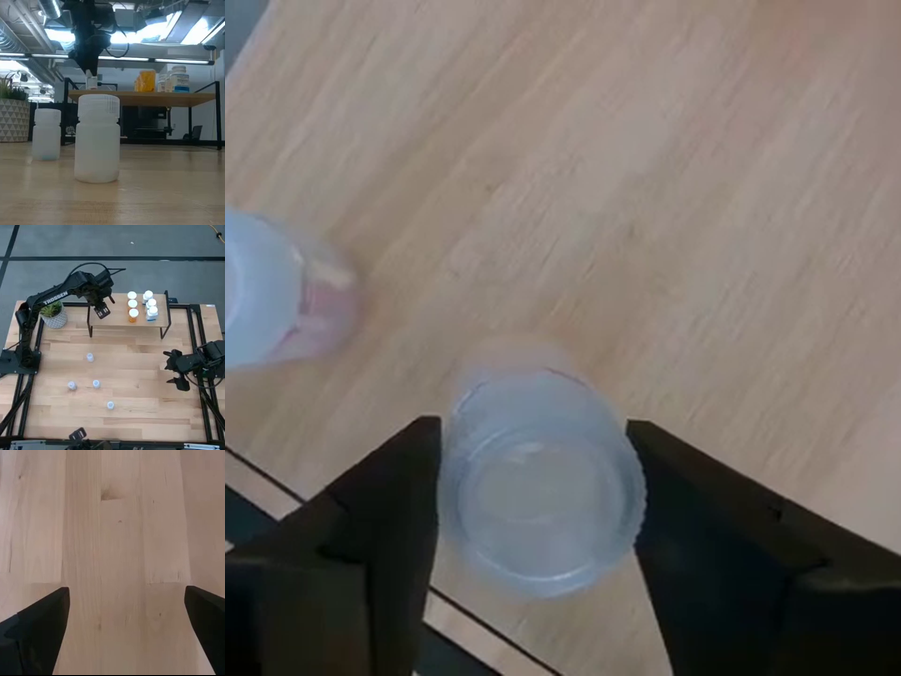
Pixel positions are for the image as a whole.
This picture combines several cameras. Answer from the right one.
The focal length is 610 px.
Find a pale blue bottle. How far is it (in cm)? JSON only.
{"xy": [543, 477], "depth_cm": 9.1}
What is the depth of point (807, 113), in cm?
15.1
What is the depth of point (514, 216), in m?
0.160
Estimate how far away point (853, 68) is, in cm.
15.0
